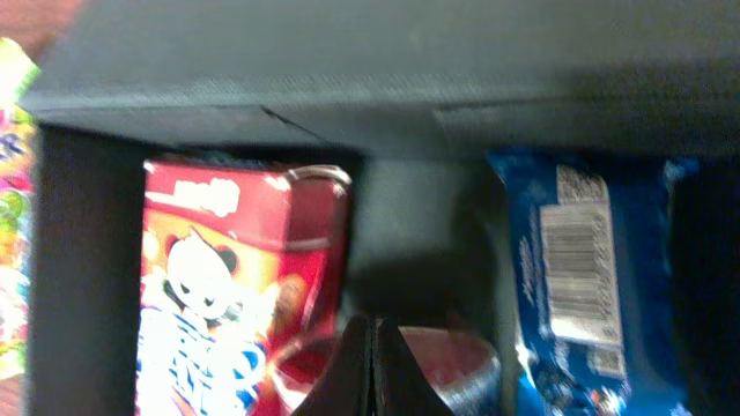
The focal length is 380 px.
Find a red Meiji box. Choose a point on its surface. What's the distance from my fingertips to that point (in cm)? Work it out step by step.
Where the fingertips would meet: at (365, 344), depth ≈ 9.5 cm
Red Meiji box: at (243, 242), depth ≈ 11.3 cm
Ahead = object depth - fingertip depth = 11.3 - 9.5 = 1.8 cm
Right of the fingertips ≈ -3.7 cm
Down from the fingertips ≈ -2.4 cm
Total distance = √(ahead² + right² + down²) = √(1.8² + (-3.7)² + (-2.4)²) = 4.8 cm
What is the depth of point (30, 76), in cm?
10.9
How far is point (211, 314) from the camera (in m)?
0.12
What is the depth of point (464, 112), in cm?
8.1
